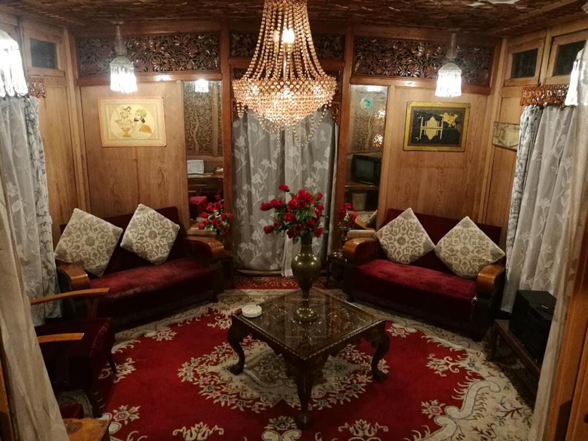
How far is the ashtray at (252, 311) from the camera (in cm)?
295.5
